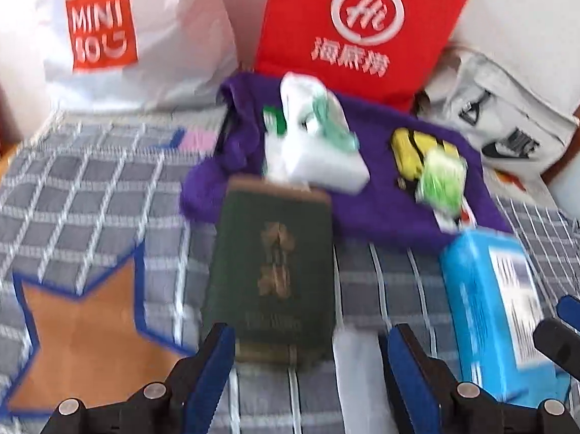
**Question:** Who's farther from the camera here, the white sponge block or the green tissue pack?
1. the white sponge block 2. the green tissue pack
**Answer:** 2. the green tissue pack

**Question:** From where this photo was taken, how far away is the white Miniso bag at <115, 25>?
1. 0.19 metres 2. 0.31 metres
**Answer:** 1. 0.19 metres

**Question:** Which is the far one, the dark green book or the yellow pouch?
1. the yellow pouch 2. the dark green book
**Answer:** 1. the yellow pouch

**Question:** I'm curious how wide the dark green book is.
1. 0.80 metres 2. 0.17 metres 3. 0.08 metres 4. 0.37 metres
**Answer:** 3. 0.08 metres

